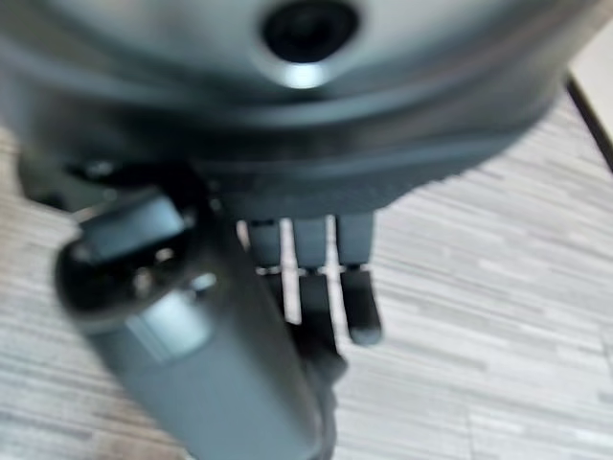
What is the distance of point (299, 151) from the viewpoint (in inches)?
2.02

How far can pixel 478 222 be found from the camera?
0.82 metres

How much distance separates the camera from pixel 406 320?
2.162 feet

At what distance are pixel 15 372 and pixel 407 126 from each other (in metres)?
0.68

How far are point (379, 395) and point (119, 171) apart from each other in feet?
2.15

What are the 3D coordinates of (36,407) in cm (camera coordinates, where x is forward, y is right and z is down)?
(45.2, -42.8, 26.8)

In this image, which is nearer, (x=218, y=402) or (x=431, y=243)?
(x=218, y=402)

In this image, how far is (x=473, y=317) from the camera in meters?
0.71

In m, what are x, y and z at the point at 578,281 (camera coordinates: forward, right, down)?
(0.837, 0.791, 0.122)

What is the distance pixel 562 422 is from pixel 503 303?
0.942 ft

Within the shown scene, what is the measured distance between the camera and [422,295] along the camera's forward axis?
69.3 centimetres

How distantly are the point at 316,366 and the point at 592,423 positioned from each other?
96.1cm

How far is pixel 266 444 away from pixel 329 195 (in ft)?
0.22

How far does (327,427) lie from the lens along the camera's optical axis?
0.11 meters

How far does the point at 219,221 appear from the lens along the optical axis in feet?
0.21

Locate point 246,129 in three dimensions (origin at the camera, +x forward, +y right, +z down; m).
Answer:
(0.048, -0.010, -0.018)

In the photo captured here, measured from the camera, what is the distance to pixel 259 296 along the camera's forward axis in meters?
0.07

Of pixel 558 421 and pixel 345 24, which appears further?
pixel 558 421

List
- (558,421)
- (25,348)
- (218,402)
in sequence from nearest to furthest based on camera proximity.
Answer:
(218,402), (25,348), (558,421)

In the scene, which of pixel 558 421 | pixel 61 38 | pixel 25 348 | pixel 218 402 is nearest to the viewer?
pixel 61 38

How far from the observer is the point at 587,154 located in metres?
1.05

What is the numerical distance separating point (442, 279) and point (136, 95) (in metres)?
0.78

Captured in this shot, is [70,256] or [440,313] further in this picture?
[440,313]
